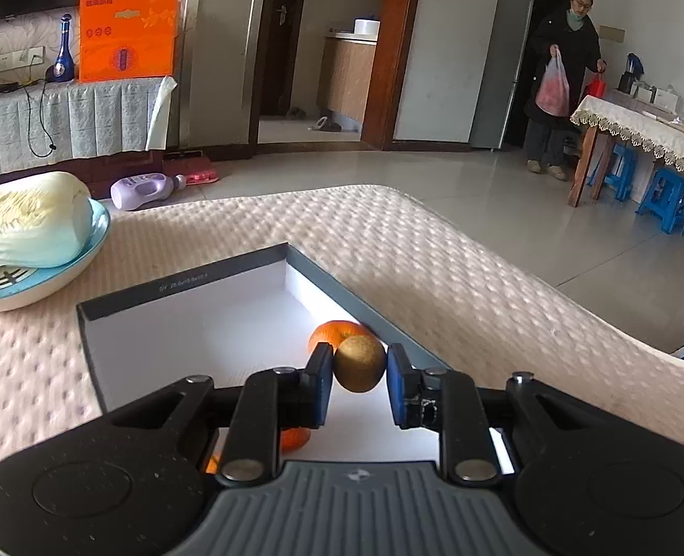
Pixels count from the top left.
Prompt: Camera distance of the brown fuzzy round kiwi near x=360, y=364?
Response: About 13.8 cm.

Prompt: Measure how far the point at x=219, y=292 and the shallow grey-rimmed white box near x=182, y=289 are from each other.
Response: About 3.0 cm.

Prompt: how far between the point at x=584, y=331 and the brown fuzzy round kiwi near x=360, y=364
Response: About 29.7 cm.

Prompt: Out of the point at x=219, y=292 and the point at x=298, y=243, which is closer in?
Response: The point at x=219, y=292.

